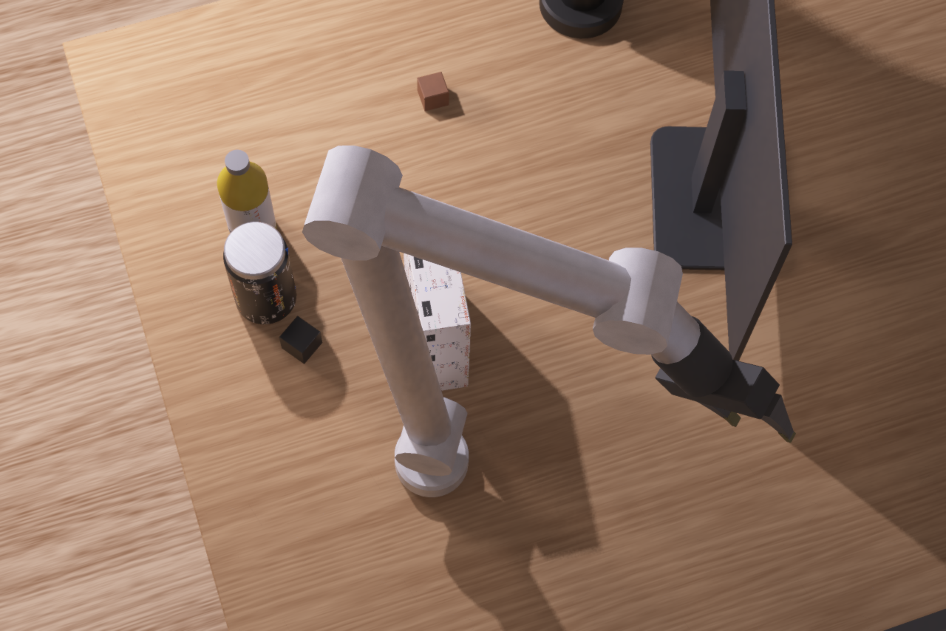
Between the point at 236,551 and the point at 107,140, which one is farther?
the point at 107,140

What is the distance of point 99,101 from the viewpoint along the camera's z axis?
222.0 cm

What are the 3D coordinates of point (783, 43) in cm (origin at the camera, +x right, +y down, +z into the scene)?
(45.0, -39.3, 228.2)

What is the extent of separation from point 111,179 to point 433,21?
514 millimetres

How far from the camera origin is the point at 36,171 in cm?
323.8

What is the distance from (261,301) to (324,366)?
0.125 meters

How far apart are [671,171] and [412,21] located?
1.444 ft

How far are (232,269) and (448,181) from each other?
0.369 m

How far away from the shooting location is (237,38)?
7.440 feet

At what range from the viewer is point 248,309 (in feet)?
6.709

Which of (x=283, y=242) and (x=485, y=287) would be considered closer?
(x=283, y=242)

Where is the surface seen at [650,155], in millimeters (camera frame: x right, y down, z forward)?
(248, -223, 2198)

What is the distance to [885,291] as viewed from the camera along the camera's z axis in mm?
2124

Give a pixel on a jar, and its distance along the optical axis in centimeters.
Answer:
[259,273], 195.0 centimeters

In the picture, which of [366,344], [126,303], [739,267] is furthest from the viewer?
[126,303]

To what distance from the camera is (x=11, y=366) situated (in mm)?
3063

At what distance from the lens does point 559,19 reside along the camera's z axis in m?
2.253

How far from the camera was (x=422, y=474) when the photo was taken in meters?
1.969
